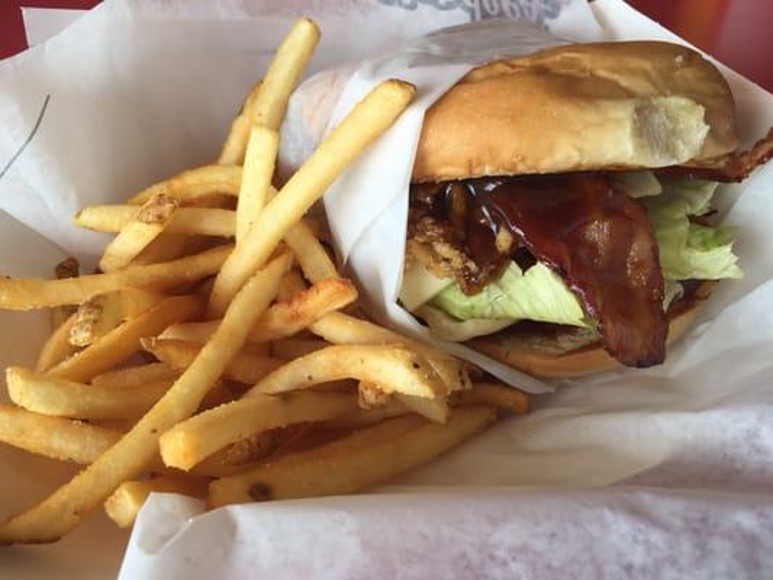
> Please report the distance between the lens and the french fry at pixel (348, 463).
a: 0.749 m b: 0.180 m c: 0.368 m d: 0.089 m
c
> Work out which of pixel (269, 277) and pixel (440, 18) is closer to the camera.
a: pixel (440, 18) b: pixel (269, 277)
b
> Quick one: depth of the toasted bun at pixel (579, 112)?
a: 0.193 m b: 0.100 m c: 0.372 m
c
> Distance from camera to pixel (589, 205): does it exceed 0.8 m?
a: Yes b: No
b
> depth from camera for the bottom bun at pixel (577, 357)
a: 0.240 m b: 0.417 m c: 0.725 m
b
